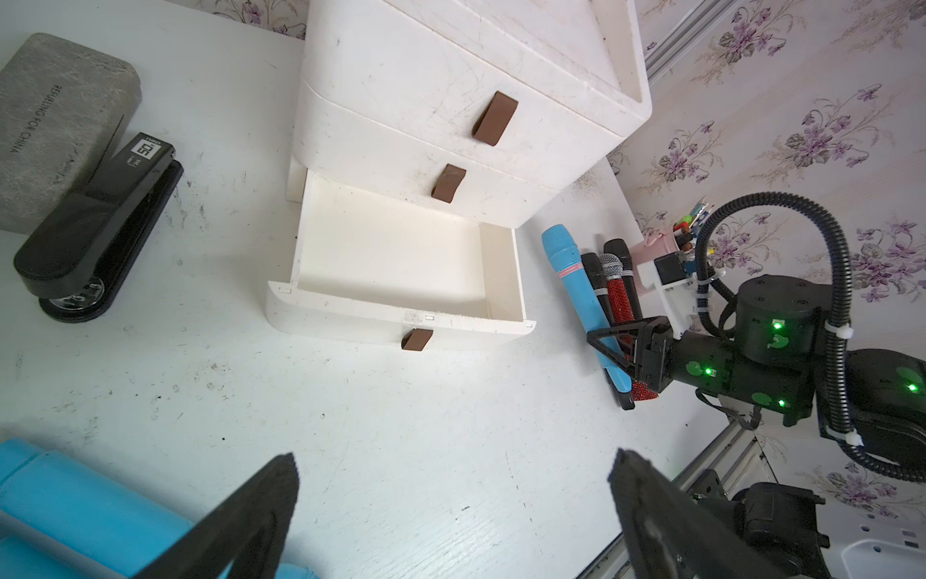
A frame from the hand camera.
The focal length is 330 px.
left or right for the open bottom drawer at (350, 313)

left

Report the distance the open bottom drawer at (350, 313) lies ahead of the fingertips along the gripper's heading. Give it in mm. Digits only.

169

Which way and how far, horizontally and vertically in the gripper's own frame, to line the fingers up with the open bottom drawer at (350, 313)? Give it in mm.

left 89 and down 54

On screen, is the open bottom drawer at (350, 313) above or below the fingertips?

above

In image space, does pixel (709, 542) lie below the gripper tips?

yes

